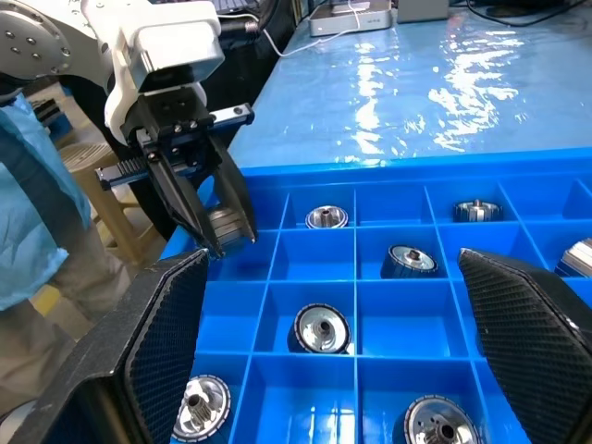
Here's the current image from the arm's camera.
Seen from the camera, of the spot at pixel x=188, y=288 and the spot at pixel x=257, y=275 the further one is the spot at pixel x=257, y=275.
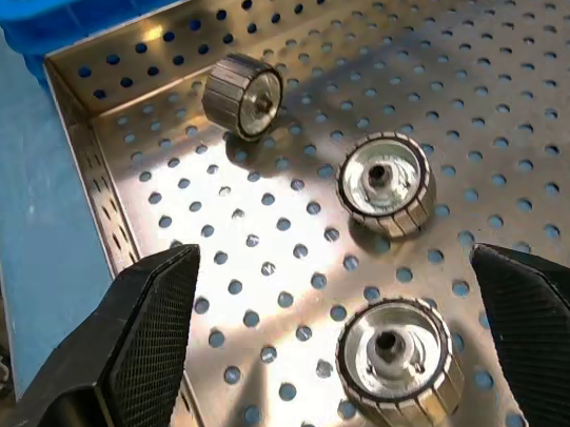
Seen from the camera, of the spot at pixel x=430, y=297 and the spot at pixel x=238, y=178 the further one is the spot at pixel x=238, y=178.
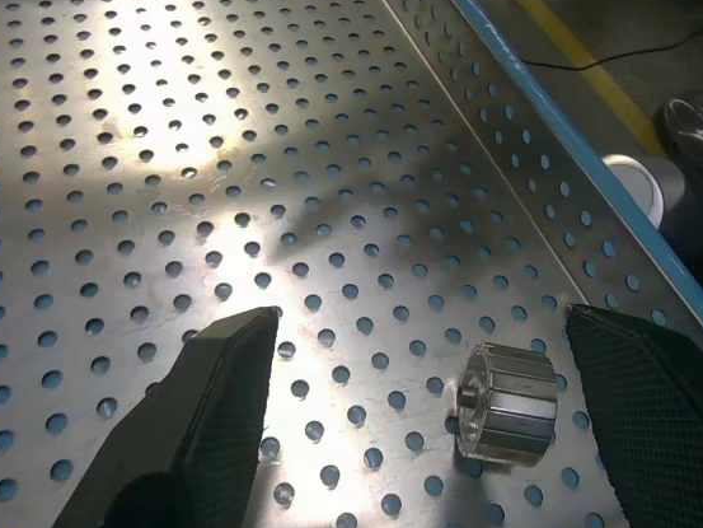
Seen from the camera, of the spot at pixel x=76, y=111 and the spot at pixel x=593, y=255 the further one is the spot at pixel x=76, y=111.
